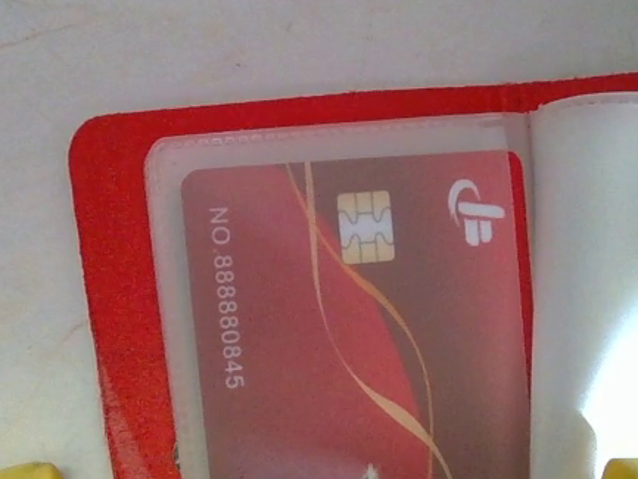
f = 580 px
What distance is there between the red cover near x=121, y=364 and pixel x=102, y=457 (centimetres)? 1.6cm
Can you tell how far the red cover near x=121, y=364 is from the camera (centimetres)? 9.4cm
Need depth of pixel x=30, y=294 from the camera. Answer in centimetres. 9.4cm
